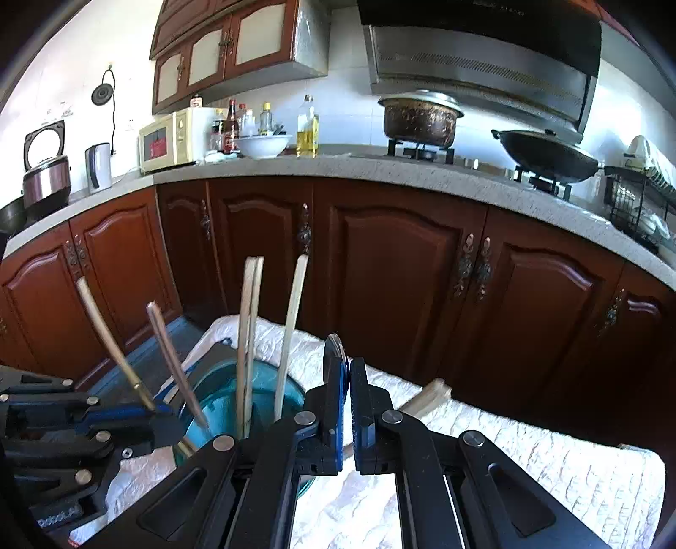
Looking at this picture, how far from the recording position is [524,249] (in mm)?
444

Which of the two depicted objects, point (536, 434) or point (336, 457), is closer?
point (336, 457)

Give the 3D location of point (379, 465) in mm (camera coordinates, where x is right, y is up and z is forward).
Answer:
(12, -51, 68)

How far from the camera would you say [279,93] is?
953mm

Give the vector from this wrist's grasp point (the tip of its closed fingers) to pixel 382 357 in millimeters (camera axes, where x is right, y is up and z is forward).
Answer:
(124, -133, 624)

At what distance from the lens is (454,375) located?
0.673 m

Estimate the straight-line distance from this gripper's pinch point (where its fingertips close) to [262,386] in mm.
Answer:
109

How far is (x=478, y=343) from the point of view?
0.593 metres

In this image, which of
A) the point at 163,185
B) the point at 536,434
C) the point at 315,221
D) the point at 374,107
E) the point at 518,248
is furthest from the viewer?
the point at 374,107

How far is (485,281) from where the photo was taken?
514 mm

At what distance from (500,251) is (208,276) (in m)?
0.958

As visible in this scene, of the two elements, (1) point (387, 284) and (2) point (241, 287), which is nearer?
(1) point (387, 284)

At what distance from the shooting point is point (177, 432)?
0.106m

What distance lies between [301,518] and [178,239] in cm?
104.2

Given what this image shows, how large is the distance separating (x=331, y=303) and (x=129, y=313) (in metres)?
0.917

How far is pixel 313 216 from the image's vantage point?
61.7 cm

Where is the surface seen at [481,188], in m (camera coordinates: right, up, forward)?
(0.270, 0.212, 0.412)

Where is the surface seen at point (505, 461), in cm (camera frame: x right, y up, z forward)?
(4.8, -4.7, 5.3)

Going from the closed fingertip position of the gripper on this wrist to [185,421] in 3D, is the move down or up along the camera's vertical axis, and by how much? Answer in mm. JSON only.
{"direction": "down", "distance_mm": 61}

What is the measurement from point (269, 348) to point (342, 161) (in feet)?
1.334

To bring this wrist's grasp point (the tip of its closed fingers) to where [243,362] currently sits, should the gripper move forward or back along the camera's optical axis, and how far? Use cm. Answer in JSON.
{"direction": "forward", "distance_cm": 6.3}

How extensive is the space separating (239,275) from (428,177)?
66.4cm

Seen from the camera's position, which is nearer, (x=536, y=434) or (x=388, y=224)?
(x=536, y=434)

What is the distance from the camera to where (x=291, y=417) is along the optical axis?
79mm

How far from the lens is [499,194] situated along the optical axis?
402 millimetres

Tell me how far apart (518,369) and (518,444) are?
0.457 meters

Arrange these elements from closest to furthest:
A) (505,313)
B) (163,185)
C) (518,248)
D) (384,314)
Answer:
(518,248) < (505,313) < (384,314) < (163,185)
